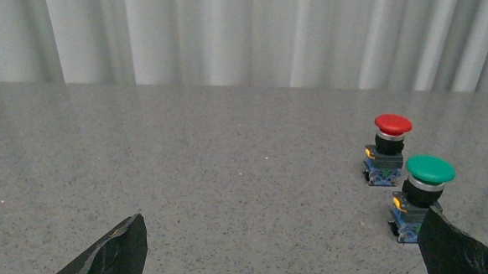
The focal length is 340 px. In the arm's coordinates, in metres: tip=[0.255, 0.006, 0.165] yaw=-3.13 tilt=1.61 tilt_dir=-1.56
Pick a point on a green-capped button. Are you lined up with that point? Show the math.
Green-capped button: pixel (428, 168)
Where the gripper would land if lowered vertically: below the picture
Error right in the picture ≈ 0.141 m
Error up in the picture ≈ 0.151 m
Picture right, in the arm's axes = (cos(yaw), sin(yaw)) = (cos(-3.13), sin(-3.13)) = (-1.000, -0.012)
Picture up, in the arm's axes = (-sin(yaw), cos(yaw)) = (0.012, -1.000)
Move = error right × picture right + error up × picture up = 0.141 × (-1.000, -0.012) + 0.151 × (0.012, -1.000) = (-0.139, -0.153) m
Target = tip + move = (0.255, 0.006) + (-0.139, -0.153) = (0.116, -0.147) m
Length of the move = √((-0.139)² + (-0.153)²) = 0.207 m
Lined up (within 0.02 m)? 0.207 ≥ 0.02, so no
